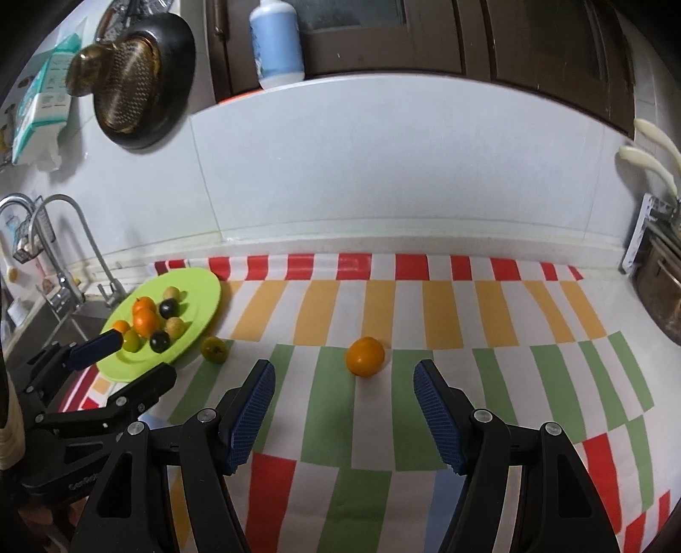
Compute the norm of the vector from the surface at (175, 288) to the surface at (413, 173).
About 35.4 cm apart.
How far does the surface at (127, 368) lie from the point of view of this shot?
About 22.2 cm from the camera.
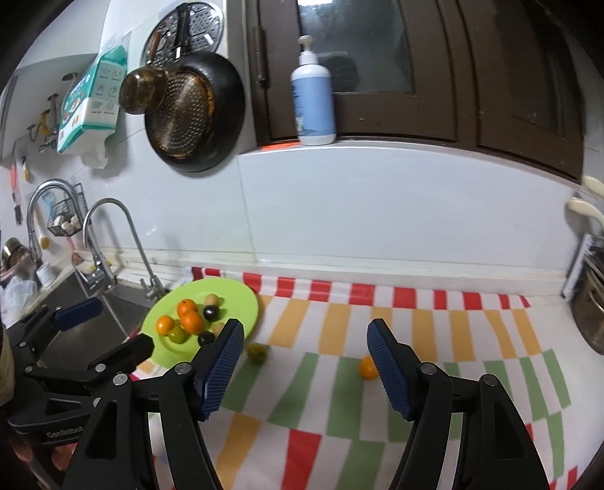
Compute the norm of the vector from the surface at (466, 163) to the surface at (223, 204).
About 41.2 cm apart.
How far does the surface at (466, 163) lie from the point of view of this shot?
About 26.3 cm from the camera.
